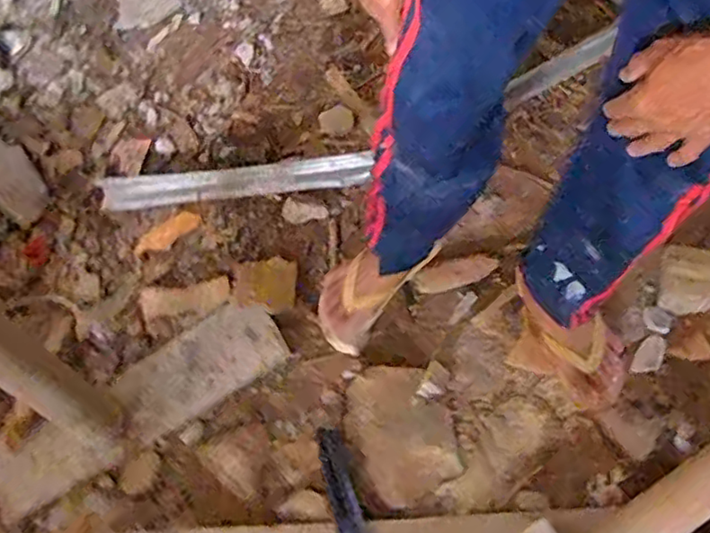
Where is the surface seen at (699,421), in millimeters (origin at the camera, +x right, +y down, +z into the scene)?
(485, 217, 861)

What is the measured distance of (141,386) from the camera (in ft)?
3.44

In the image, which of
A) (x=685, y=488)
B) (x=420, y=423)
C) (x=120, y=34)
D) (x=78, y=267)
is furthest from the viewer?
(x=120, y=34)

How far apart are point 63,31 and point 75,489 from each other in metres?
0.97

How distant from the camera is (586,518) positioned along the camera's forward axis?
0.82 meters

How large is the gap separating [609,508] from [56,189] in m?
1.13

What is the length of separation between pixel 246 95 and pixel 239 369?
22.07 inches

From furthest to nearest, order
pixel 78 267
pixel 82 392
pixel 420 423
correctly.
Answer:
pixel 78 267 → pixel 82 392 → pixel 420 423

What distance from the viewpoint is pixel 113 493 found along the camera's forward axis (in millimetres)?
961

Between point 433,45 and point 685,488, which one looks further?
point 685,488

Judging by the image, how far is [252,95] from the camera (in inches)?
49.55

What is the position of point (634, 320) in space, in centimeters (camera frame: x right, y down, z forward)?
(44.0, 8.5, 96.1)

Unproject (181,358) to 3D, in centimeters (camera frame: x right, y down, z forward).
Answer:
(-28.3, 14.8, 106.2)

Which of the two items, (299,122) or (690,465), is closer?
(690,465)

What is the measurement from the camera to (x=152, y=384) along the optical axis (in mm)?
1047

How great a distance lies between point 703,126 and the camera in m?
0.51

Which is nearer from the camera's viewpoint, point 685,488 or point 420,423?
point 685,488

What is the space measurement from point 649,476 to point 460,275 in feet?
1.30

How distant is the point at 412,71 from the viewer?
52.7cm

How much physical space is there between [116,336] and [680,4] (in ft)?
3.17

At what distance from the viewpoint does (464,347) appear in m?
0.97

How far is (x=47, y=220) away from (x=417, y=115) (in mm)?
958

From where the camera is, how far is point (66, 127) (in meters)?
1.31
